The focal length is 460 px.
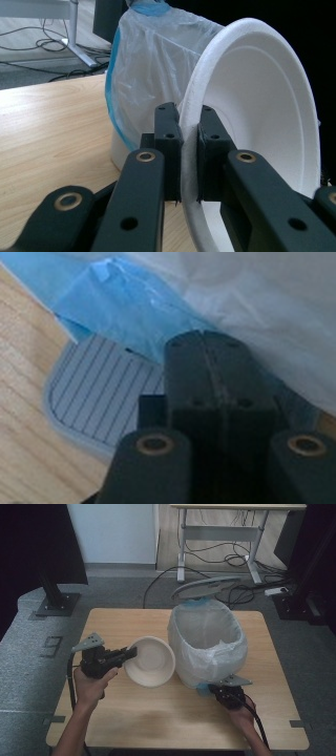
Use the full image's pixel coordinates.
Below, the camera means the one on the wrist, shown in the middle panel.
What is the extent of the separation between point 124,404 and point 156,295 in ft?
0.103

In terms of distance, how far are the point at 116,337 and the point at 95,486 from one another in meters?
0.039

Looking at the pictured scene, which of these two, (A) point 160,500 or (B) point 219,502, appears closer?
(A) point 160,500

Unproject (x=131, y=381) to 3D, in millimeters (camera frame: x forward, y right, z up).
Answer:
(109, -9, -1)

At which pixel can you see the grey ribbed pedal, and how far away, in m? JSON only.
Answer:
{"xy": [99, 395], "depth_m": 0.122}

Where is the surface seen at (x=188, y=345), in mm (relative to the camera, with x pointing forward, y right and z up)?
(97, 4, 7)

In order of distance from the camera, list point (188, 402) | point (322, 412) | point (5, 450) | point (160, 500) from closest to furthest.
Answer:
point (160, 500) → point (188, 402) → point (322, 412) → point (5, 450)

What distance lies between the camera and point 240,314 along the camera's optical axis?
0.295 ft

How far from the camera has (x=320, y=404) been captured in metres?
0.096

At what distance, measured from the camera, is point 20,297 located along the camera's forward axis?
15.1 centimetres

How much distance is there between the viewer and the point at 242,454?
0.078 meters

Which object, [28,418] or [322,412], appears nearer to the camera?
[322,412]

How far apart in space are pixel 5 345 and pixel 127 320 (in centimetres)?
5.7

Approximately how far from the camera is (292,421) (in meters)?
0.097

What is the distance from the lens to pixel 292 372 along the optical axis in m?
0.093

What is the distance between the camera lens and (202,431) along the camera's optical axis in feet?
0.254

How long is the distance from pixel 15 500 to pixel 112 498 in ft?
0.219

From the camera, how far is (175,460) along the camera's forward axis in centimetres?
6.7
